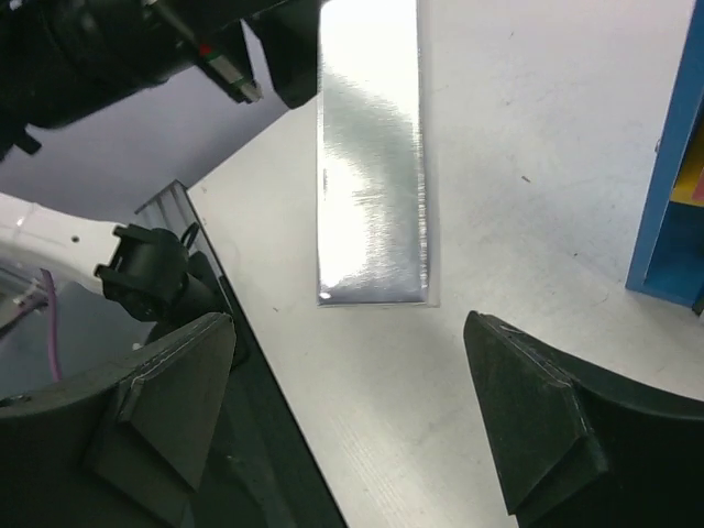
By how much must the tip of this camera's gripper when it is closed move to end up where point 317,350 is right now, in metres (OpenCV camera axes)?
(-0.032, 0.075, 0.315)

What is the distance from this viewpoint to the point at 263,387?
0.466 metres

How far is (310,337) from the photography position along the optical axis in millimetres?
475

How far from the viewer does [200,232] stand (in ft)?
2.110

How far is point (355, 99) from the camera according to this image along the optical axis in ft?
0.523

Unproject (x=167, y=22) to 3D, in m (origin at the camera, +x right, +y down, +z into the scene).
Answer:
(-0.074, -0.097, 0.174)

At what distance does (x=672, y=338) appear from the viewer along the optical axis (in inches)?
13.31

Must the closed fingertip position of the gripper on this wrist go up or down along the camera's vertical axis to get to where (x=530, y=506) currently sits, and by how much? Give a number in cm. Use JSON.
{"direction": "down", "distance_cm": 3.8}

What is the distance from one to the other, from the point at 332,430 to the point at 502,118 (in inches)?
15.97

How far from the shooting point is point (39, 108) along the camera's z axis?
0.222 meters

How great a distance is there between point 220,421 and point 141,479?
0.409m

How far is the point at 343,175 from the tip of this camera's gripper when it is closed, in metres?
0.051

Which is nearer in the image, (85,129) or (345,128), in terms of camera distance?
(345,128)

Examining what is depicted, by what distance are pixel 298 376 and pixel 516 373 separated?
373 millimetres

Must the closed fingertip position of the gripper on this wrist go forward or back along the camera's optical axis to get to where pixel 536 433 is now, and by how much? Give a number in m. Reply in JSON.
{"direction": "back", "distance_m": 0.054}

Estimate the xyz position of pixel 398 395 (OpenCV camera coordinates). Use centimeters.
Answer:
(4.6, 12.4, 40.3)

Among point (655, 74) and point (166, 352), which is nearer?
point (166, 352)

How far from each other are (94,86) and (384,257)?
0.179 metres

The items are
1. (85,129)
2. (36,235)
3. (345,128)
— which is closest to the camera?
(345,128)

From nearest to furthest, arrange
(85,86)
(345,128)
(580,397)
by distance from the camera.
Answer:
(580,397)
(345,128)
(85,86)

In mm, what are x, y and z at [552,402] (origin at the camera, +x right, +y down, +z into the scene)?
(41, 28, 87)

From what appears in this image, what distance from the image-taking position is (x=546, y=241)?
42.1cm

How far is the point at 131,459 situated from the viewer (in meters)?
0.085

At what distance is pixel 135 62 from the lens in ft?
0.677

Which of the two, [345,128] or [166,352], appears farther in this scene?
[345,128]

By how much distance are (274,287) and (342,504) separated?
0.255 meters

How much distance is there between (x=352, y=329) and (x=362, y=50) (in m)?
0.333
